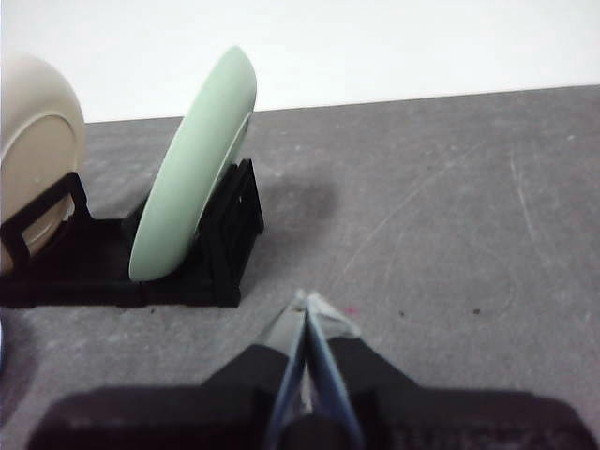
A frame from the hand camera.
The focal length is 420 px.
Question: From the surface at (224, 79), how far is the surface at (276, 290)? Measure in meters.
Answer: 0.169 m

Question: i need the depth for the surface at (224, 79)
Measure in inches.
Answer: 10.6 in

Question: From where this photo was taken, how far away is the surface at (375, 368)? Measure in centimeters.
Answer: 8.6 cm

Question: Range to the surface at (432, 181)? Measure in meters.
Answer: 0.478 m

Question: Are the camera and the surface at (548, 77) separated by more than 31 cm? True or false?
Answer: true

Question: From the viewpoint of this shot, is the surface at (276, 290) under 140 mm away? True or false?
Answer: false

